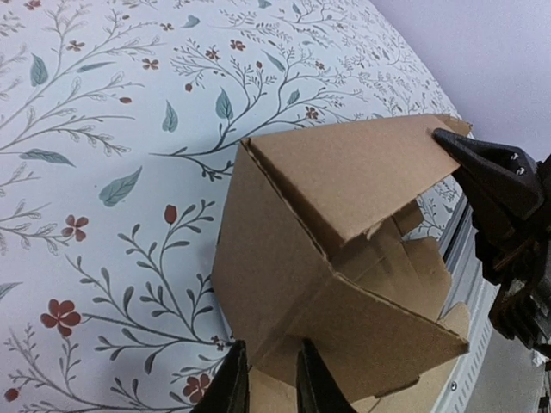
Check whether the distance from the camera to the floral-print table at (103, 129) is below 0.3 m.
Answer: yes
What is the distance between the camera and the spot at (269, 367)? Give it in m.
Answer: 0.118 m
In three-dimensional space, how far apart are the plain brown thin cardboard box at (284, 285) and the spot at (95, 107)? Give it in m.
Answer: 0.159 m
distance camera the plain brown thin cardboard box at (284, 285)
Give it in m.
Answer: 0.092 m
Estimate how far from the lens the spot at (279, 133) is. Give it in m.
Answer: 0.105 m
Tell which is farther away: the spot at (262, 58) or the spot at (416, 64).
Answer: the spot at (416, 64)
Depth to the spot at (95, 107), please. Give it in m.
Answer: 0.157 m
